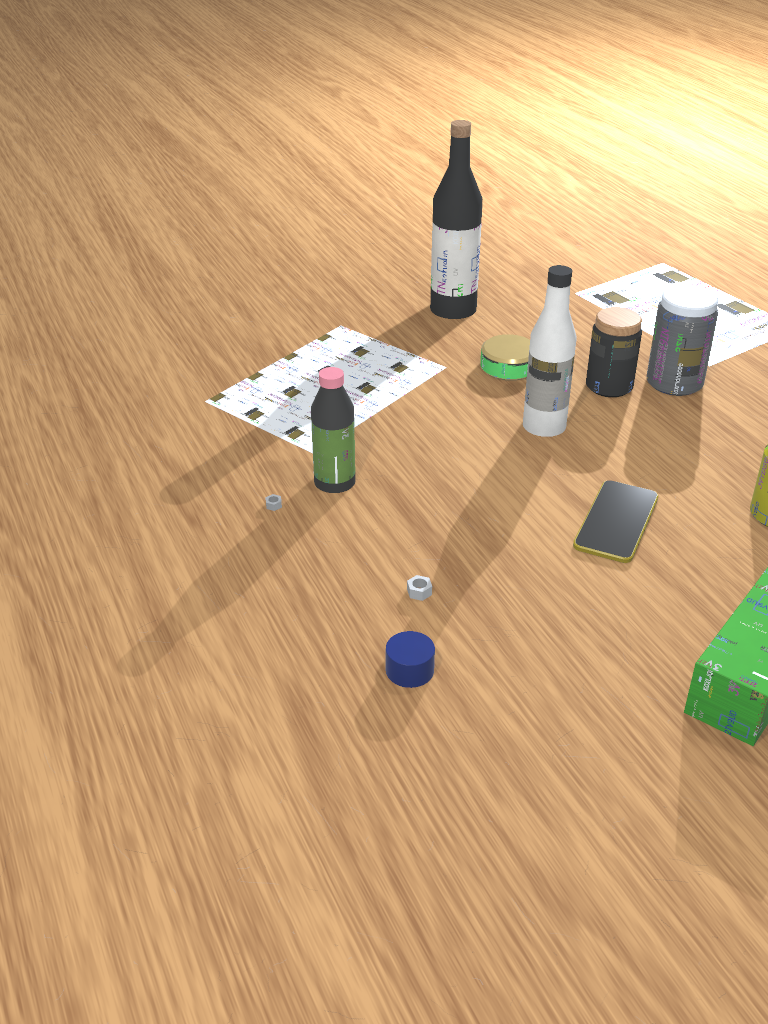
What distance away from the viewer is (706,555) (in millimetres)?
1317

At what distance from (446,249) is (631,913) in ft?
3.57

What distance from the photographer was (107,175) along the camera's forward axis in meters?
2.30

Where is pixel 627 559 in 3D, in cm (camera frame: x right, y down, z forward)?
(28.4, 5.5, 130.1)

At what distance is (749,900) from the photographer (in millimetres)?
949

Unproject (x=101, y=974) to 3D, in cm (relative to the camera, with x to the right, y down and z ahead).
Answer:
(-22.7, 37.2, 89.5)

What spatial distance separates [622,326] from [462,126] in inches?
15.26

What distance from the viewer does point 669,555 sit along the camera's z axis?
4.320 ft

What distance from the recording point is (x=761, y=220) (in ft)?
6.93

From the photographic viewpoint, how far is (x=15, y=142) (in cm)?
245.6

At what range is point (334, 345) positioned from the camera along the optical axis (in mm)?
1723

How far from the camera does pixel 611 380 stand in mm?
1578

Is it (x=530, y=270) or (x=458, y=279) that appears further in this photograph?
(x=530, y=270)

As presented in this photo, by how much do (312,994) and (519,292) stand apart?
4.174ft

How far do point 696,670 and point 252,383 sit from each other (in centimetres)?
81.7

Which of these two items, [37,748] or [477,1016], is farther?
[37,748]

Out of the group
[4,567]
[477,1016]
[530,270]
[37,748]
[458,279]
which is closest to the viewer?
[477,1016]
